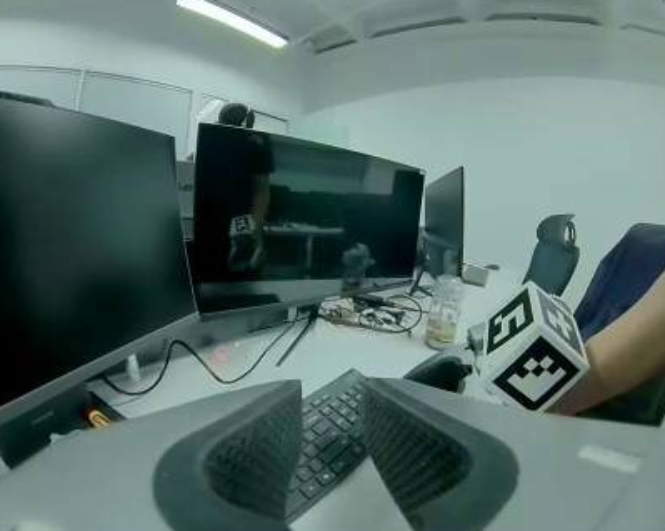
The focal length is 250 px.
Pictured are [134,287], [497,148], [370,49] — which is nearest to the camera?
[134,287]

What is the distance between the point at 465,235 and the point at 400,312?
79.94 inches

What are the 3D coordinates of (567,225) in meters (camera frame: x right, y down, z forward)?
(1.121, -0.182, 0.927)

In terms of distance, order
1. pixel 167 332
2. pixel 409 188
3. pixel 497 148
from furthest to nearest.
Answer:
pixel 497 148, pixel 409 188, pixel 167 332

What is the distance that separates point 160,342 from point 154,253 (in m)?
0.214

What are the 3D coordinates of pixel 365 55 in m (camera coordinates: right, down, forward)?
(0.446, -2.847, 2.771)

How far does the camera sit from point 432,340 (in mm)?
589

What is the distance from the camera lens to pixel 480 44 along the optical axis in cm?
196.1

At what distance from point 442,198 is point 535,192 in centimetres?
195.0

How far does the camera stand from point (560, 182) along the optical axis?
1.777m

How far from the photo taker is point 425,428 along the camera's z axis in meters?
0.073

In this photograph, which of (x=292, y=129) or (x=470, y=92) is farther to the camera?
(x=292, y=129)

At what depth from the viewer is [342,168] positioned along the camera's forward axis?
546 millimetres

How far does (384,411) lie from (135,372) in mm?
500

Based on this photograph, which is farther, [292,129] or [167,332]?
[292,129]

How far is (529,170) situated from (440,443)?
109.92 inches

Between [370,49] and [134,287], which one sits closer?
[134,287]

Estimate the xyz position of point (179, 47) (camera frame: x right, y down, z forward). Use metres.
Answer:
(-1.710, -2.399, 1.967)

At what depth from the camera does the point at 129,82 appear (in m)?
1.748

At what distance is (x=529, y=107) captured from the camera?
1826mm

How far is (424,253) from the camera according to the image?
3.501 feet

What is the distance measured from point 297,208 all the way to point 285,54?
3.876 m

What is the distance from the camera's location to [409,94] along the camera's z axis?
2.529 m
